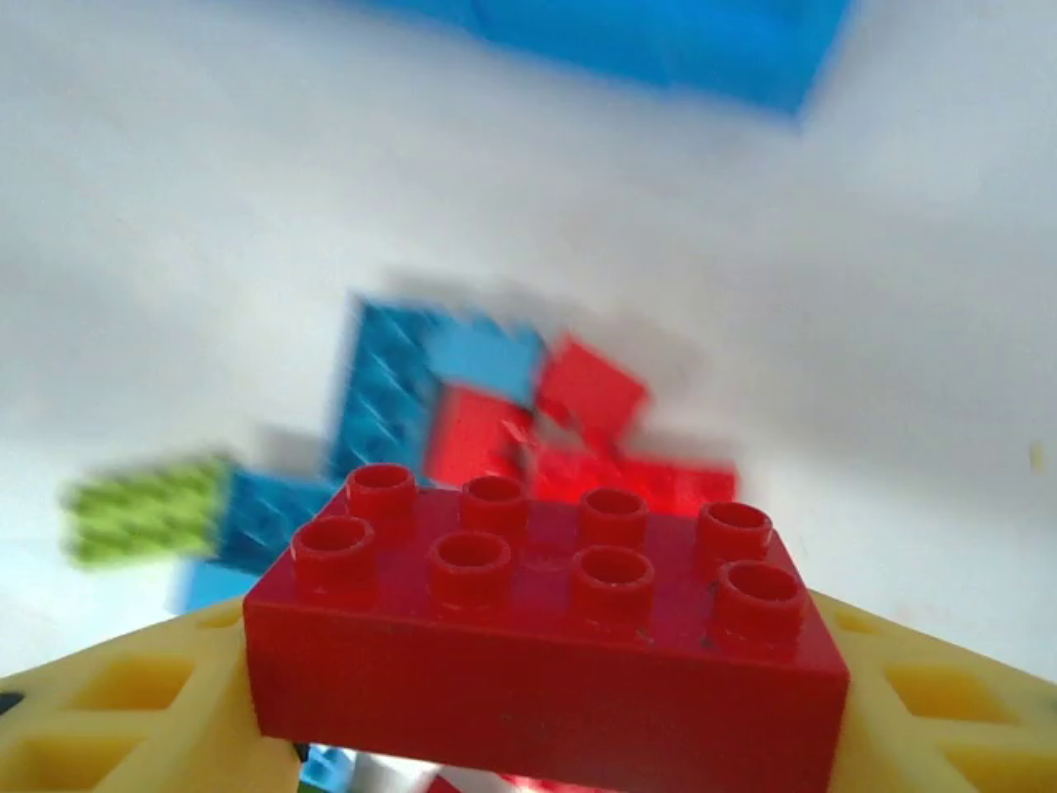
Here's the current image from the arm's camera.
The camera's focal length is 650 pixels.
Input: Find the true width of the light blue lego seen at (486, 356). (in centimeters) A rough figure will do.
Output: It's about 2 cm across.
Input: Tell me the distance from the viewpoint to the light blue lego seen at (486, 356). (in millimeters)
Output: It's roughly 201 mm from the lens.
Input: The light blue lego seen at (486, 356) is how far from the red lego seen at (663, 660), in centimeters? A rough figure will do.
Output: Somewhere around 15 cm.
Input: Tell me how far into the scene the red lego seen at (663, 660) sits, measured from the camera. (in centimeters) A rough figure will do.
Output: I'd estimate 6 cm.
